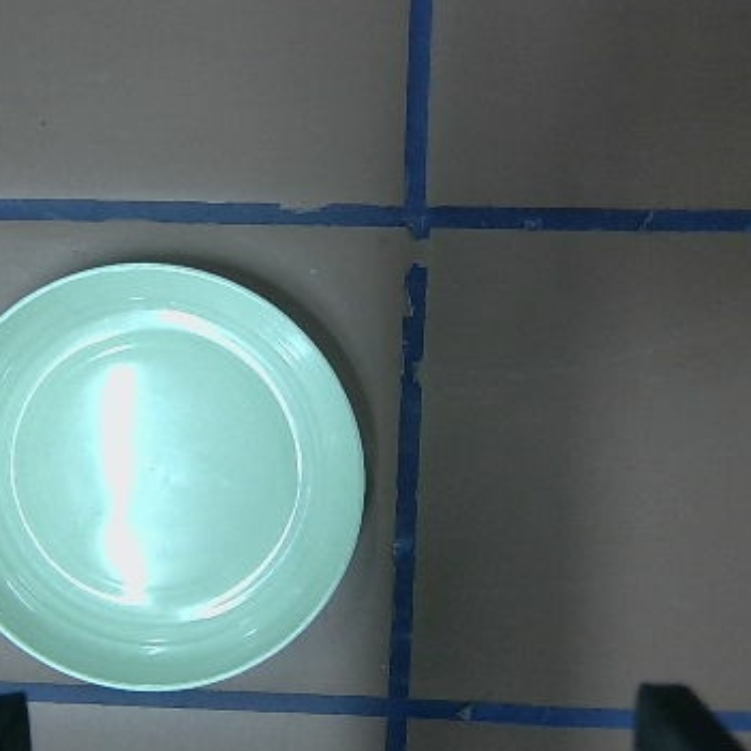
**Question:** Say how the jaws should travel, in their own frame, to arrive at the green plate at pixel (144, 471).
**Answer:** Left by 63 mm, down by 33 mm, forward by 320 mm

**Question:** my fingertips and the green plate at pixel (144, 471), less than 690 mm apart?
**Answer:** Yes

